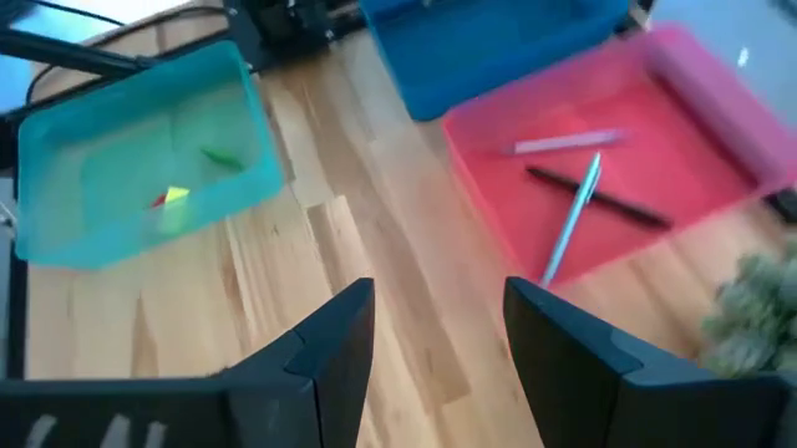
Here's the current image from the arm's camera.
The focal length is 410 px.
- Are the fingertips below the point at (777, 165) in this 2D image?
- Yes.
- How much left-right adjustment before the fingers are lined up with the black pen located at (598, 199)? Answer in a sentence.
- The TCP must translate sideways to align with the black pen located at (598, 199), by 17.6 cm right.
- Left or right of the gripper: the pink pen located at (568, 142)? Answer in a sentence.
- With the gripper as reference, the pink pen located at (568, 142) sits to the right.
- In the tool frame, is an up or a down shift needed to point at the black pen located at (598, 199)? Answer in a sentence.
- For pointing at the black pen located at (598, 199), the required vertical shift in the gripper's own frame is down.
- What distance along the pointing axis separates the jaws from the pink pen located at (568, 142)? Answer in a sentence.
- To be level with the pink pen located at (568, 142), the gripper must still advance 32.8 cm.
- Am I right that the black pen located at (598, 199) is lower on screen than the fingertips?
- No.
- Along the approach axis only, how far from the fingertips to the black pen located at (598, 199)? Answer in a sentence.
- The approach depth from the fingertips to the black pen located at (598, 199) is about 28.1 cm.
